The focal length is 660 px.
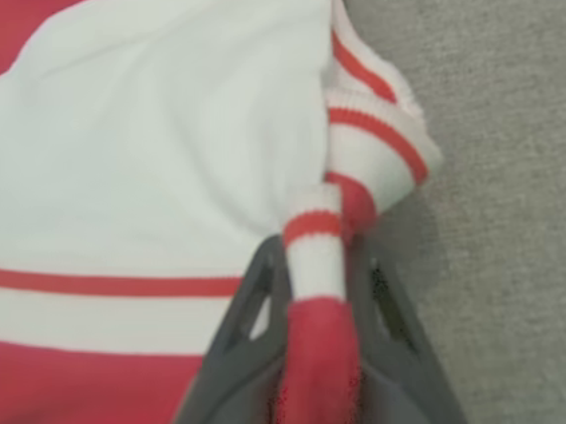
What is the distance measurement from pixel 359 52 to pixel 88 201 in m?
0.071

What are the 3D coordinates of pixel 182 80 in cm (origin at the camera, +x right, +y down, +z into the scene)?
(-2.4, -3.2, 16.0)

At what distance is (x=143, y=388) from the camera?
12.8 centimetres

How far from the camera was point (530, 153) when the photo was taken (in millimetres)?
140

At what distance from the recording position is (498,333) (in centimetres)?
12.4

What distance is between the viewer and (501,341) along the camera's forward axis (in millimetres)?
123

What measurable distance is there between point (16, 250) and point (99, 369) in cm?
4.1

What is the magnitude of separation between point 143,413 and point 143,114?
70mm

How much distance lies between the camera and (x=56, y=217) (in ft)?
0.514

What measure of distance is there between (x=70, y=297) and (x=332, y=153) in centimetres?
6.6

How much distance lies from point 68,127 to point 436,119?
0.092 meters

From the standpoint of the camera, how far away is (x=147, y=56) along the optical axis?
169 mm

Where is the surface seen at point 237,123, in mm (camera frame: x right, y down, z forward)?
(-10, -20, 145)

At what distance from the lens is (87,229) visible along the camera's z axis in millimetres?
151

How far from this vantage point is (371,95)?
0.130 metres

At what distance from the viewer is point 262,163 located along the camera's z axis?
13.5 cm

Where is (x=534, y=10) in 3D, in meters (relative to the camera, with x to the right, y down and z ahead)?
(0.063, -0.051, 0.160)

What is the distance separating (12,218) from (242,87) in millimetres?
64
